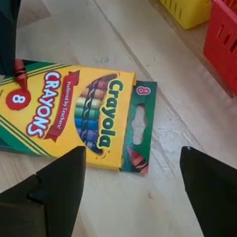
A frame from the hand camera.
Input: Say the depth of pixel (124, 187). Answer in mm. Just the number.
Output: 146
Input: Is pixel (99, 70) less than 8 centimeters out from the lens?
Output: No.
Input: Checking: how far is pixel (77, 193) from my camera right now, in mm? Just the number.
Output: 90
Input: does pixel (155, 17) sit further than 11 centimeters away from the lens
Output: Yes.
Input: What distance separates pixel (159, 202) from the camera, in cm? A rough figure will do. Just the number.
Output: 14
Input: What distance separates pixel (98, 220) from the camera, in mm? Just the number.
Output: 138
